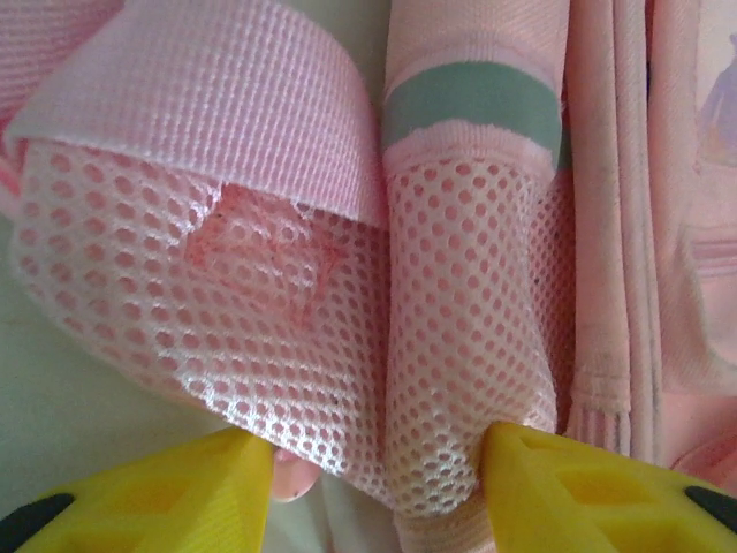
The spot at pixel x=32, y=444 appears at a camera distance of 81 millimeters.
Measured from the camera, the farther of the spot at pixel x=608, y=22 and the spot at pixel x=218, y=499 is the spot at pixel x=608, y=22.
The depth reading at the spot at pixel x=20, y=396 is 80 millimeters.
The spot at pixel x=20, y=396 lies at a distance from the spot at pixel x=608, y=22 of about 152 millimeters.
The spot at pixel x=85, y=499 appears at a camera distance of 64 millimeters.
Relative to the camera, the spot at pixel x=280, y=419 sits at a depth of 80 millimeters.
